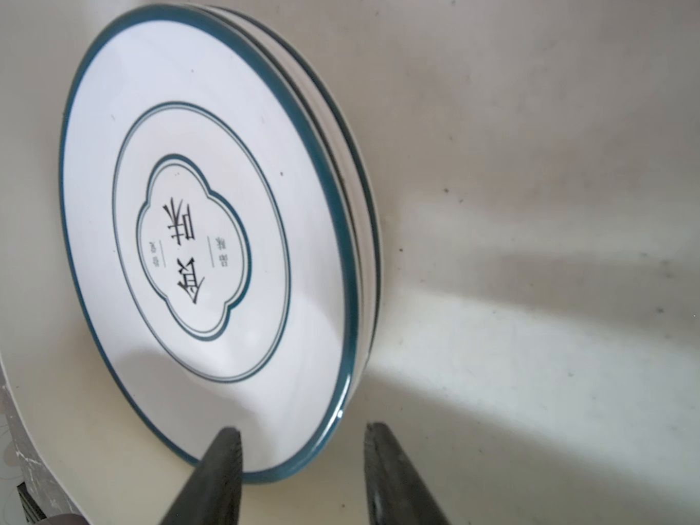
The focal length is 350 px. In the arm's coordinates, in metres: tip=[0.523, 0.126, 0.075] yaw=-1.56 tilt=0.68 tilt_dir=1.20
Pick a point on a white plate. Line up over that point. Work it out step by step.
White plate: pixel (227, 341)
Where the gripper would land: (339, 404)
Error right in the image ≈ -0.060 m
Error up in the image ≈ -0.001 m
Image right, in the arm's axes = (cos(yaw), sin(yaw)) = (cos(-1.56), sin(-1.56)) = (0.011, -1.000)
Image up, in the arm's axes = (-sin(yaw), cos(yaw)) = (1.000, 0.011)
Move = error right × image right + error up × image up = -0.060 × (0.011, -1.000) + (-0.001) × (1.000, 0.011) = (-0.002, 0.060) m
Target = tip + move = (0.523, 0.126) + (-0.002, 0.060) = (0.521, 0.186) m
Distance to move = √((-0.002)² + 0.060²) = 0.060 m
Lined up already (within 0.02 m)? 0.060 ≥ 0.02, so no
